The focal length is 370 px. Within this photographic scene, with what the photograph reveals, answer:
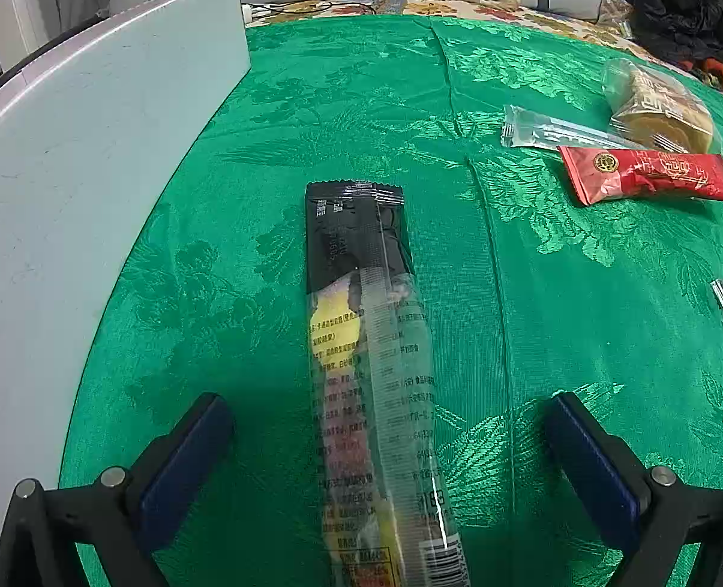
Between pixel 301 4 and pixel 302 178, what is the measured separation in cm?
99.5

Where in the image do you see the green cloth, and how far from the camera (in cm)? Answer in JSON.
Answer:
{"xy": [561, 298], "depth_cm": 13.0}

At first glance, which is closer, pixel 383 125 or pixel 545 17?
pixel 383 125

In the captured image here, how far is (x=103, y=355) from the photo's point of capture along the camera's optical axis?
0.127 metres

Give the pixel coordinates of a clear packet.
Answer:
(548, 127)

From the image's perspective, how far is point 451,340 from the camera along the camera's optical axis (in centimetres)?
12.4

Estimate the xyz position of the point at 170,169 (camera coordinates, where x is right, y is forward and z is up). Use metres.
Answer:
(-0.115, 0.190, 0.073)

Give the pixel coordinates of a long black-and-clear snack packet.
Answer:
[374,394]

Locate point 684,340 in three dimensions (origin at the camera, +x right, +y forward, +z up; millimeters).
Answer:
(137, 113, -21)

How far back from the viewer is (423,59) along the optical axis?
0.282m

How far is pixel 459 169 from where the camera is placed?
0.179 meters

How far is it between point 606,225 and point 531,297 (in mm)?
69

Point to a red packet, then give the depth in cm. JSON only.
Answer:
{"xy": [651, 175], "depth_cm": 14.6}

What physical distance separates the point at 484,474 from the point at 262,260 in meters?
0.116

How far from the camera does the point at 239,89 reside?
0.266 m

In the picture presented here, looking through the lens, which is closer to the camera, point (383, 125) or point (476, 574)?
point (476, 574)

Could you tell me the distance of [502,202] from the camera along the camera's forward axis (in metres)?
0.163

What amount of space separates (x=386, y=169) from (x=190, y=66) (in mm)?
154

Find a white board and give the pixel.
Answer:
(51,177)

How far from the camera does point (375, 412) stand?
0.097m

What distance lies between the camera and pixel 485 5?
78.0cm
